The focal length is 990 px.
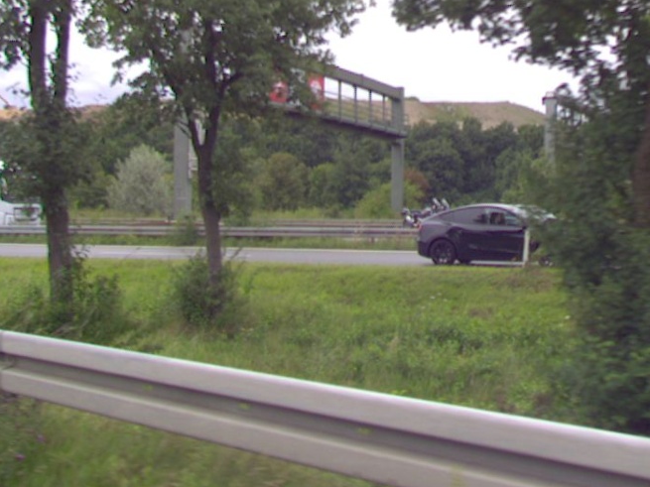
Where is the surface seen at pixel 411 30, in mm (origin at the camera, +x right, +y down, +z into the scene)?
(710, -1688, 7943)

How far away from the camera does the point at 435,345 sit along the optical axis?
57.6 ft

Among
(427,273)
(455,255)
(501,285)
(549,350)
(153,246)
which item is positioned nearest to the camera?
(549,350)

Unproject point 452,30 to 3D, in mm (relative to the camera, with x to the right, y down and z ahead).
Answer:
(987, -1604, 7512)

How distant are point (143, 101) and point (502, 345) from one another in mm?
7836

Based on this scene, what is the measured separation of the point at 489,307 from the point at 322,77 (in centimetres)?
607

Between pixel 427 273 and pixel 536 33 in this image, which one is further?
pixel 427 273

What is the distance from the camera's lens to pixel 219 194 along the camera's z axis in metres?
18.6

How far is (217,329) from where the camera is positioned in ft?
60.3

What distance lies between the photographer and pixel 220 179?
18.9m

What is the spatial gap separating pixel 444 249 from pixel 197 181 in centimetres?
885

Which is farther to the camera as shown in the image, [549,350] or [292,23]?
[292,23]

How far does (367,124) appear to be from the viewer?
5429 centimetres

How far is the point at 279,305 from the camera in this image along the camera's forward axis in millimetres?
21276

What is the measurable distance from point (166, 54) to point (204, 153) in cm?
223

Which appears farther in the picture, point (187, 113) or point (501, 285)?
point (501, 285)

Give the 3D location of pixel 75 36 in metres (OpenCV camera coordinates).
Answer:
(-3.44, -2.82, 14.00)

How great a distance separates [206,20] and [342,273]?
343 inches

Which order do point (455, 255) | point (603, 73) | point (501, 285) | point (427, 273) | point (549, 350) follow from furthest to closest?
point (455, 255) → point (427, 273) → point (501, 285) → point (549, 350) → point (603, 73)

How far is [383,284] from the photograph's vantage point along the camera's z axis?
2255 centimetres

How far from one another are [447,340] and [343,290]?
5285 mm

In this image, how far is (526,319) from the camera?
19538 millimetres

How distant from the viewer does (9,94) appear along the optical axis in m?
11.1
